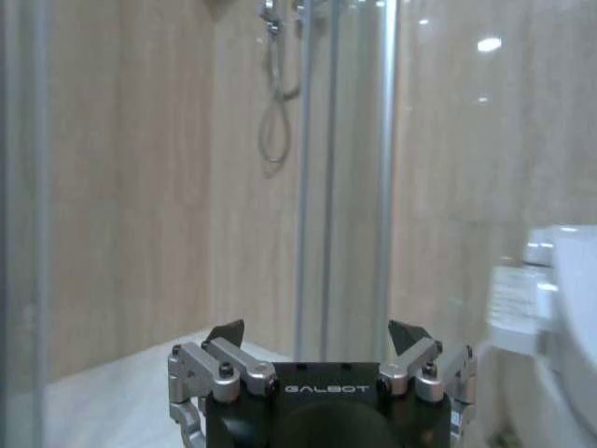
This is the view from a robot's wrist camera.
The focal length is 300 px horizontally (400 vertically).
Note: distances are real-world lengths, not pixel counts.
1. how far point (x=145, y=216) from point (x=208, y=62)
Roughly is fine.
approx 65 centimeters
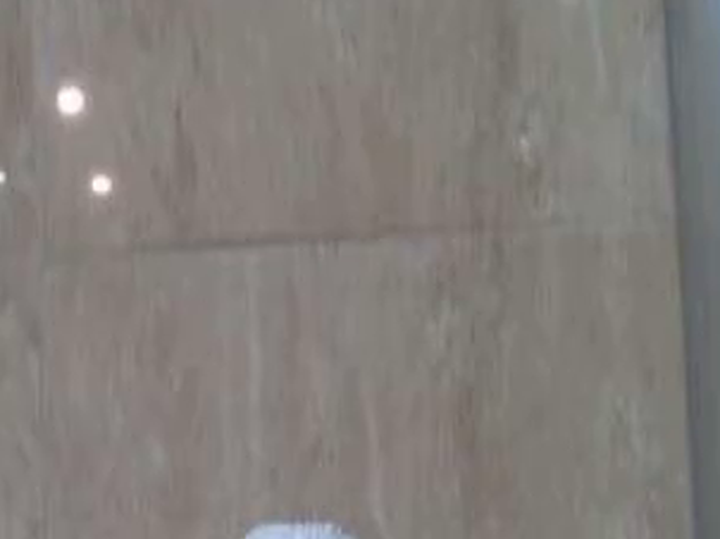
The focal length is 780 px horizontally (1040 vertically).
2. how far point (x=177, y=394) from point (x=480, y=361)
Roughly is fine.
approx 12 centimeters
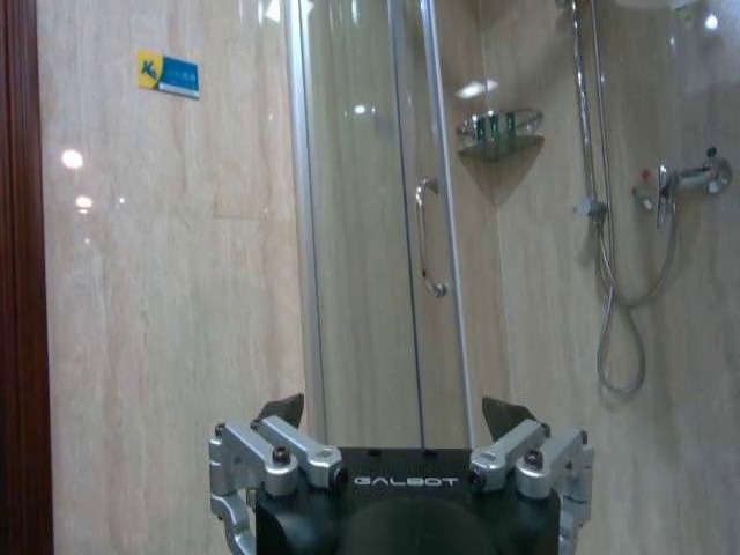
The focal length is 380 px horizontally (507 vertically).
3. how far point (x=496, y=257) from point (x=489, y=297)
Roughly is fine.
approx 14 centimeters
